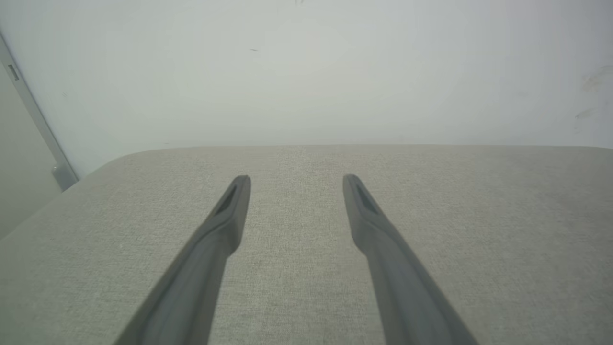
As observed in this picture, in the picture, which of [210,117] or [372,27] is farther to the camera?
[210,117]

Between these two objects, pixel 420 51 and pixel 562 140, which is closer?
pixel 420 51

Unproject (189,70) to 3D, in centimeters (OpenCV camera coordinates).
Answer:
(-28.0, -22.6, 55.4)

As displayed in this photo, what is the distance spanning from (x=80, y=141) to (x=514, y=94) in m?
1.192

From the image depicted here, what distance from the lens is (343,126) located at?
2.018ft

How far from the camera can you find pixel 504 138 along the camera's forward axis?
24.45 inches

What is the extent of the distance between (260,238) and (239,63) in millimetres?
445

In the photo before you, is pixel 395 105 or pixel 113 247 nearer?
pixel 113 247

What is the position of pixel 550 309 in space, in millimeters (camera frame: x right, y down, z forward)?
(203, 121, 179)

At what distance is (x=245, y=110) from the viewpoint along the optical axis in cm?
60.0

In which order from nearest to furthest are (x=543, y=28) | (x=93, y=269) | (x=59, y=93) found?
1. (x=93, y=269)
2. (x=543, y=28)
3. (x=59, y=93)

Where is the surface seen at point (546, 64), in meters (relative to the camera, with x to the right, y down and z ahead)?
(0.571, -0.238, 0.525)

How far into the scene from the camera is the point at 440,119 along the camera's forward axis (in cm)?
59.9

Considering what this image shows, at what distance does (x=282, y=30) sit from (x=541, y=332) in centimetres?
59.3

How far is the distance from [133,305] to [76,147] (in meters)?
0.741

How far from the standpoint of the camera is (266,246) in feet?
0.785

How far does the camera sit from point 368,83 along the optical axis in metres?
0.559

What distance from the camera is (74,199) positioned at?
12.97 inches

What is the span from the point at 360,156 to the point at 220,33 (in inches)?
16.24

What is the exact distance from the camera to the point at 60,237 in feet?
0.855

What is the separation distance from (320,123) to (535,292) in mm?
501

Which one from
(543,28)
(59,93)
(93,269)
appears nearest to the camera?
(93,269)

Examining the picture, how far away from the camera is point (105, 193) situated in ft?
1.096
